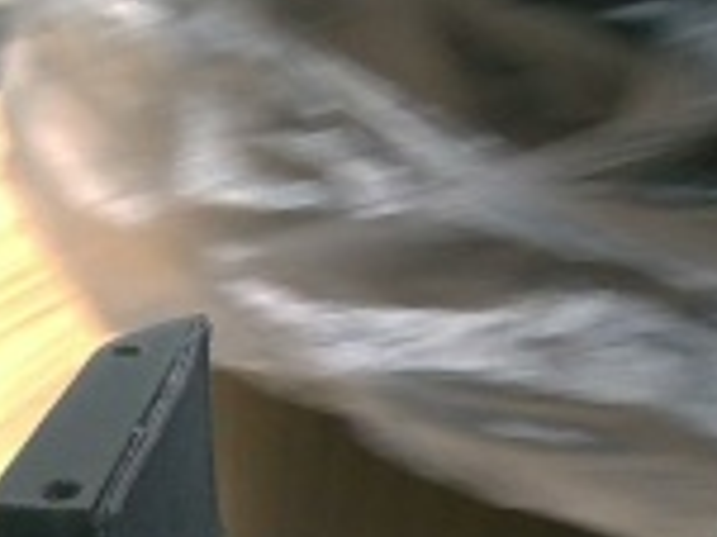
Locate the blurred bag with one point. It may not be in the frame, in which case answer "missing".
(709,154)
